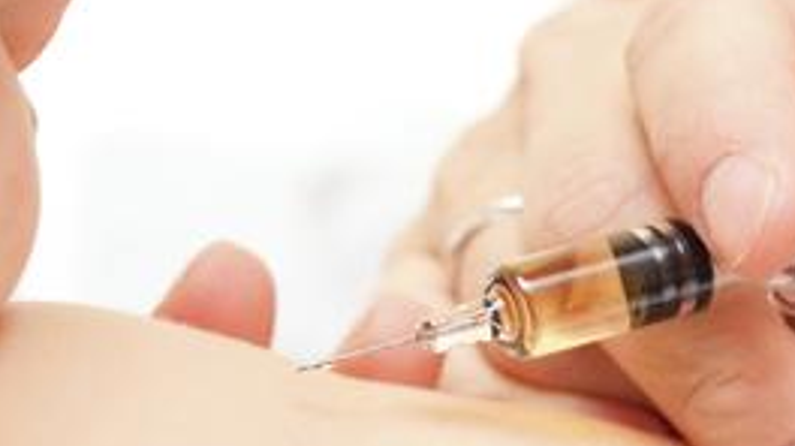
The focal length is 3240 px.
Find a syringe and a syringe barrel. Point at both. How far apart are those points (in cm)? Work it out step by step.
Syringe: pixel (682, 269), depth ≈ 49.6 cm
Syringe barrel: pixel (600, 287), depth ≈ 49.4 cm
Offset across the image ≈ 1.3 cm
Depth offset = 49.6 − 49.4 = 0.2 cm
Distance = √(offset across the image² + depth offset²) = √(1.3² + 0.2²) = 1.3 cm
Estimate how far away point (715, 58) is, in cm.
51.0
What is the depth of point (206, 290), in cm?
55.4
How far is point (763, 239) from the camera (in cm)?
47.8
